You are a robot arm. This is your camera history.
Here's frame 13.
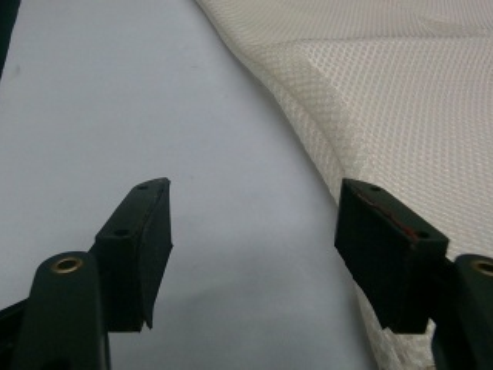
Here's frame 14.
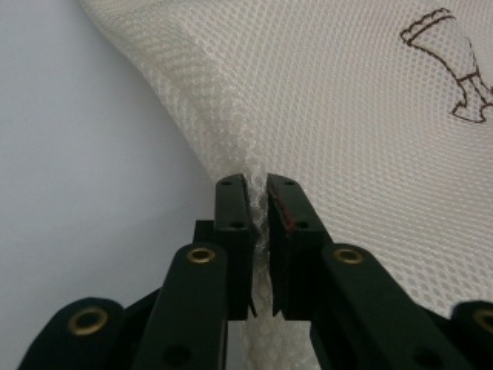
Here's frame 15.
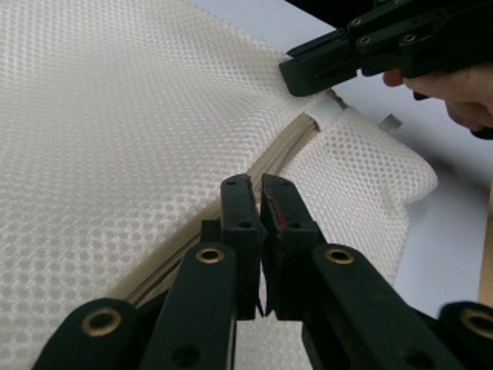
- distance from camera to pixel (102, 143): 17.2 cm
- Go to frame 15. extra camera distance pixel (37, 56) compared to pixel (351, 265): 12.0 cm
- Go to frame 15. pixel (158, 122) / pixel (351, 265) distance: 14.9 cm
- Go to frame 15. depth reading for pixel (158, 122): 18.9 cm
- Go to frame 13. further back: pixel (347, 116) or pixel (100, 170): pixel (347, 116)
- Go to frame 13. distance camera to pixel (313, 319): 12.2 cm
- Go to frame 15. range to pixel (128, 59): 21.7 cm
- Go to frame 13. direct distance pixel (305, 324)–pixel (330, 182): 6.9 cm
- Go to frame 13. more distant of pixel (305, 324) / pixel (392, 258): pixel (305, 324)
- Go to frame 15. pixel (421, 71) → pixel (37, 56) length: 22.6 cm
